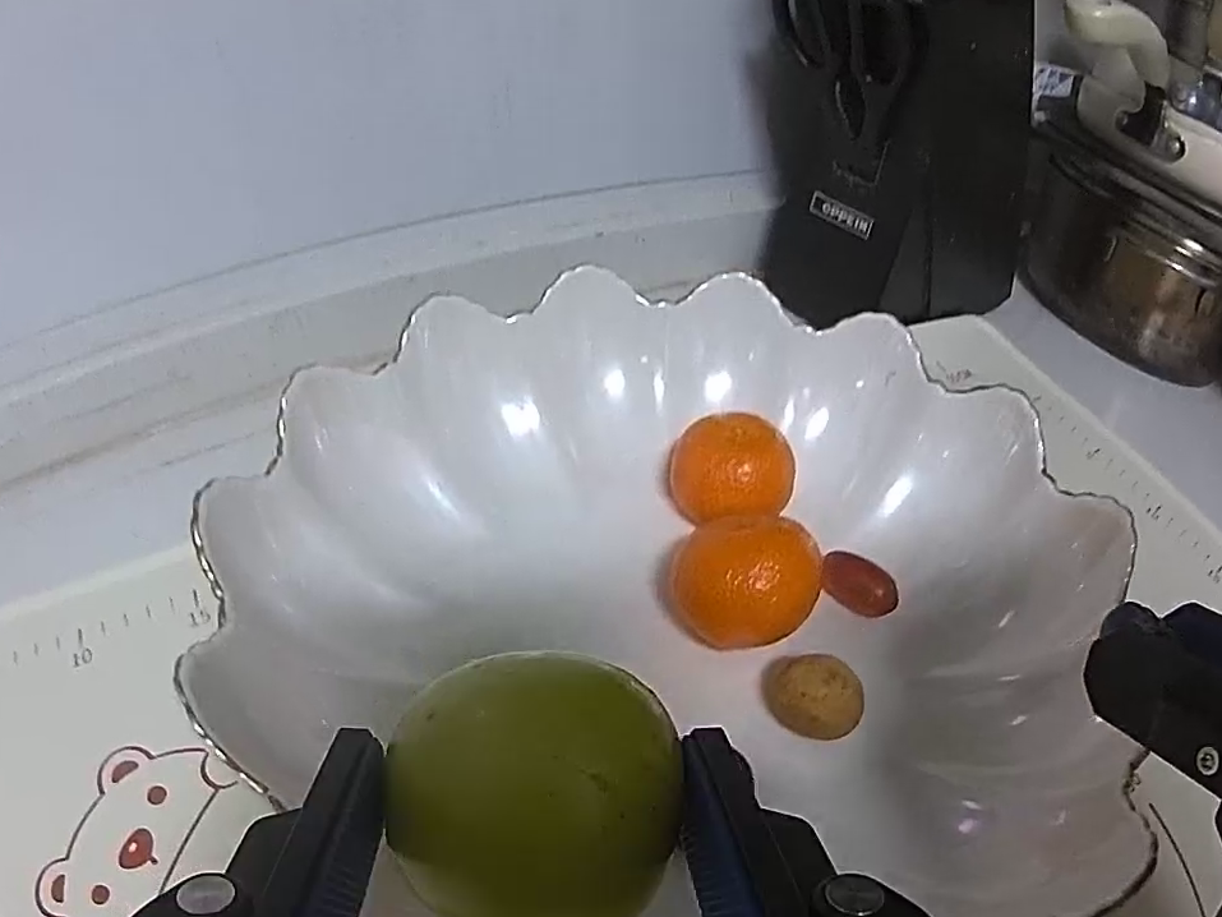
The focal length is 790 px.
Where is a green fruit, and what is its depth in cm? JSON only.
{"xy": [531, 801], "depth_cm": 9.8}
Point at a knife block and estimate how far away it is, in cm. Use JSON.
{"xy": [912, 152], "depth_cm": 32.2}
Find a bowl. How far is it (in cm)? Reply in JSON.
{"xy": [409, 496], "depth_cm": 27.5}
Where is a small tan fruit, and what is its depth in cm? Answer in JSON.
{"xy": [811, 694], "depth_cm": 21.2}
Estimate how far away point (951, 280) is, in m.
0.392
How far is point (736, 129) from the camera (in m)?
0.405
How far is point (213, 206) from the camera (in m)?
0.308
